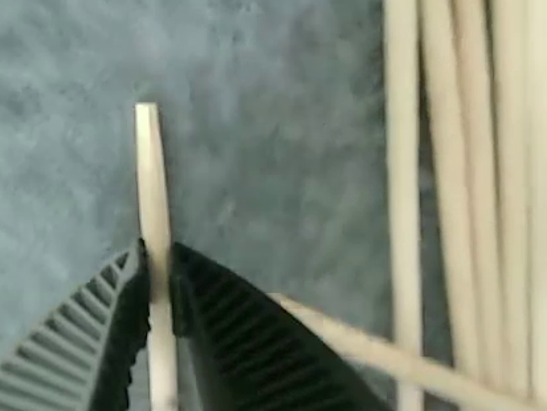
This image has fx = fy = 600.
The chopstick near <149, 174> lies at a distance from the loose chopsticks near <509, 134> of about 7.3 centimetres.
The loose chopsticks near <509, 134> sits 12.6 centimetres from the camera.
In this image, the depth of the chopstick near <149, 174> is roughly 11.4 centimetres.
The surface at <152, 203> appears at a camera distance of 11.6 centimetres.
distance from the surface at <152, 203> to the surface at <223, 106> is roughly 2.3 centimetres
